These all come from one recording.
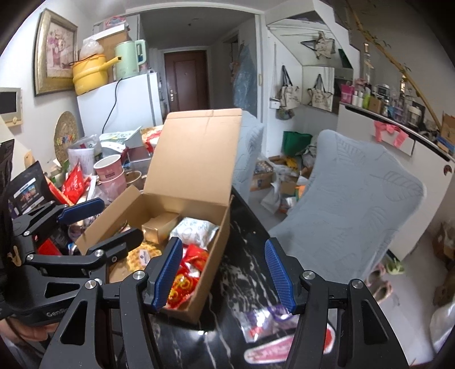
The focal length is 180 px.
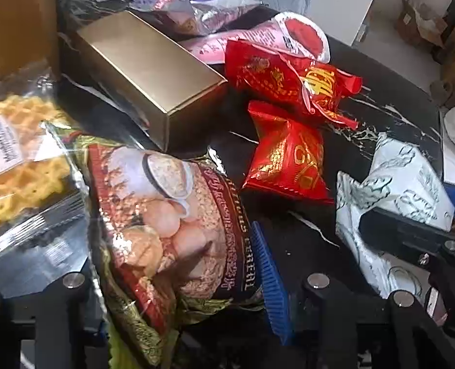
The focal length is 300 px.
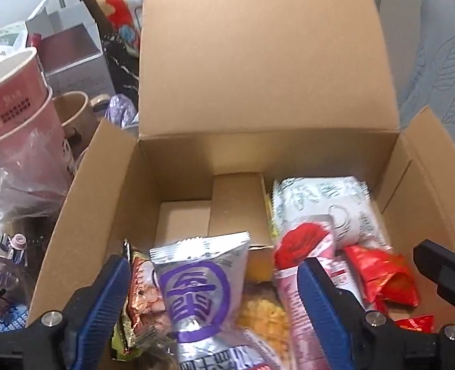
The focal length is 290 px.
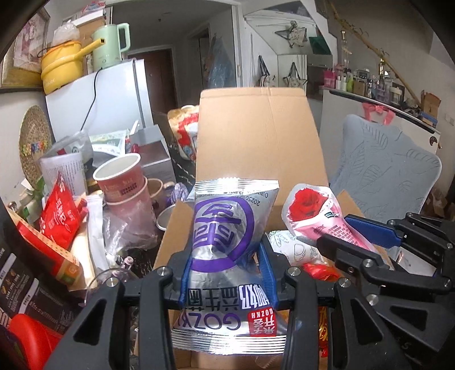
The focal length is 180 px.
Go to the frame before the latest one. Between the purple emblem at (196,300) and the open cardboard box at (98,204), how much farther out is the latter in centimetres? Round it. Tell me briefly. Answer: The open cardboard box at (98,204) sits 3 cm further back.
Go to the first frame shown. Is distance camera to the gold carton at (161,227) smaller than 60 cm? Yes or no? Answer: yes
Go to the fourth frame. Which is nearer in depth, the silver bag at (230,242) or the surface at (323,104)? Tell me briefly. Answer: The silver bag at (230,242).
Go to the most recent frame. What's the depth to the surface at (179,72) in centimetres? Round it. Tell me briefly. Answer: Roughly 270 cm.
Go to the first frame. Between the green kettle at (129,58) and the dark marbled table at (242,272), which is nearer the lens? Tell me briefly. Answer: Closer: the dark marbled table
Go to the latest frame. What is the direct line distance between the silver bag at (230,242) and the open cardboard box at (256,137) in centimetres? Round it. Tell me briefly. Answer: Somewhere around 24 cm.
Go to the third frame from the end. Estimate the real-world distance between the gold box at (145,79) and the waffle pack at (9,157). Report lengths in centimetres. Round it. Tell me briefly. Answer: Somewhere around 8 cm.
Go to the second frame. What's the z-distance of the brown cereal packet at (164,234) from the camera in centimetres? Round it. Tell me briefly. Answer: It's about 8 cm away.
